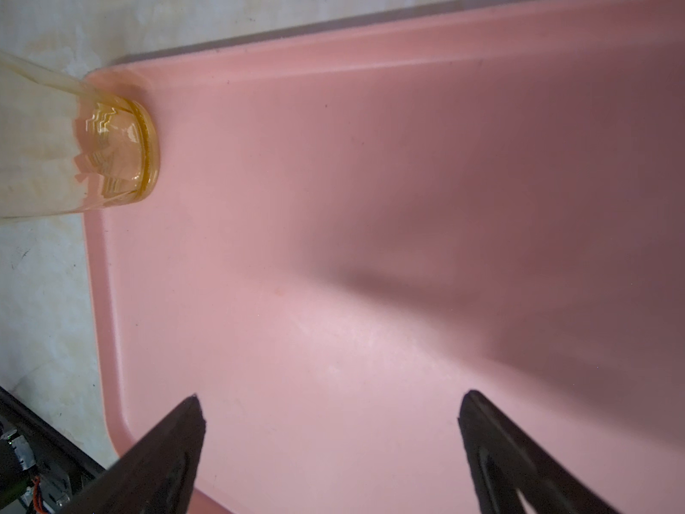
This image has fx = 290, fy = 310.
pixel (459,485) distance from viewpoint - 132 millimeters
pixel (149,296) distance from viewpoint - 194 millimeters
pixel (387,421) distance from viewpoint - 140 millimeters
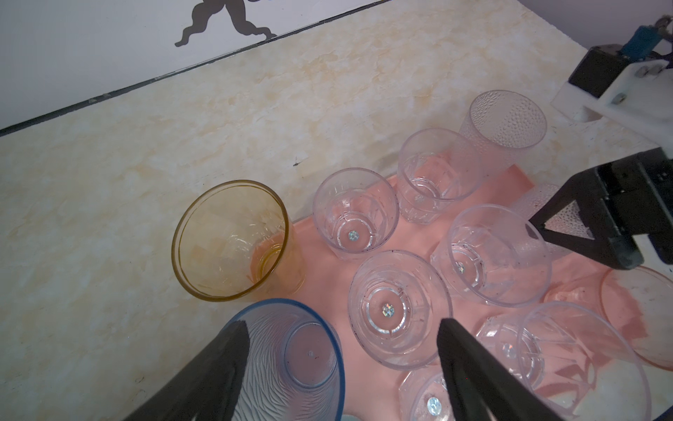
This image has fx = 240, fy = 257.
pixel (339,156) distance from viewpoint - 363 millimeters
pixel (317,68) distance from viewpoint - 448 millimeters
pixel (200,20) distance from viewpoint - 453 millimeters
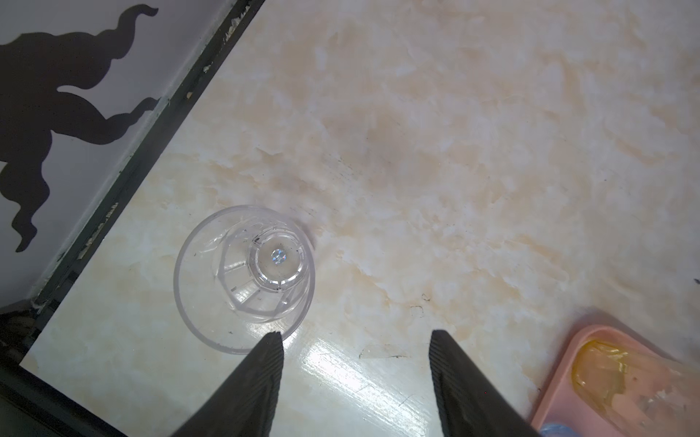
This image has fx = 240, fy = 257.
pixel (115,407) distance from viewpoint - 221 millimeters
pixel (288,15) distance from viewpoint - 251 millimeters
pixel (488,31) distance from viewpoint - 262 millimeters
